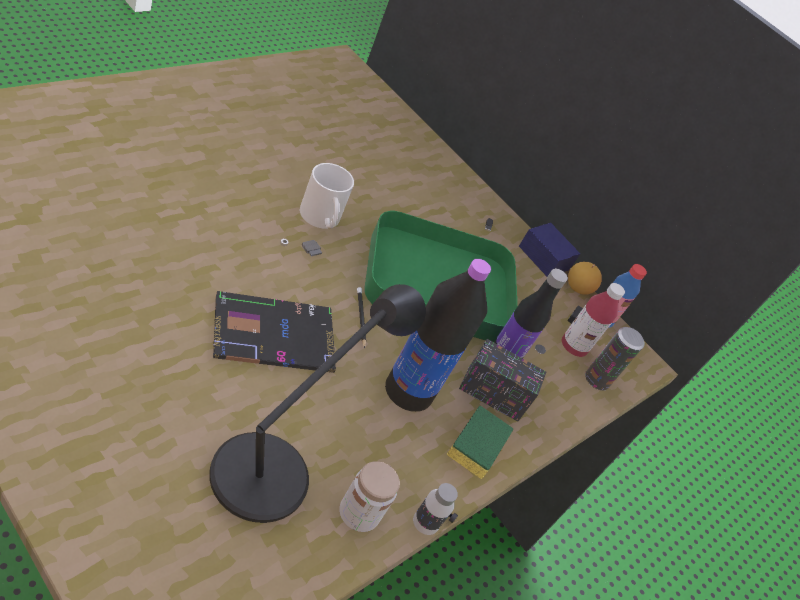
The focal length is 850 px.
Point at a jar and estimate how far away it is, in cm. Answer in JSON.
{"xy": [369, 496], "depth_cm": 117.3}
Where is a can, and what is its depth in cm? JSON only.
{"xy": [614, 358], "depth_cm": 155.0}
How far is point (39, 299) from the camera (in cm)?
132.1
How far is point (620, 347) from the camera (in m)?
1.532
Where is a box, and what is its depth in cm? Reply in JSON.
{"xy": [549, 249], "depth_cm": 177.2}
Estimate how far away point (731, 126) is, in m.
1.605
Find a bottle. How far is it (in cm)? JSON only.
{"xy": [531, 316], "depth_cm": 146.3}
